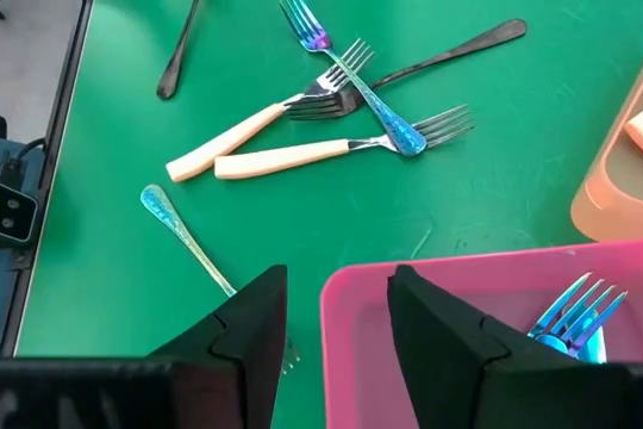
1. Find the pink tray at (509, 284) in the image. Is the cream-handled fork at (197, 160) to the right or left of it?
Left
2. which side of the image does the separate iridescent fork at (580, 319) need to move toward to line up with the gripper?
Left
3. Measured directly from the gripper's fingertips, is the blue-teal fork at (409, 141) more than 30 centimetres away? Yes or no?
No
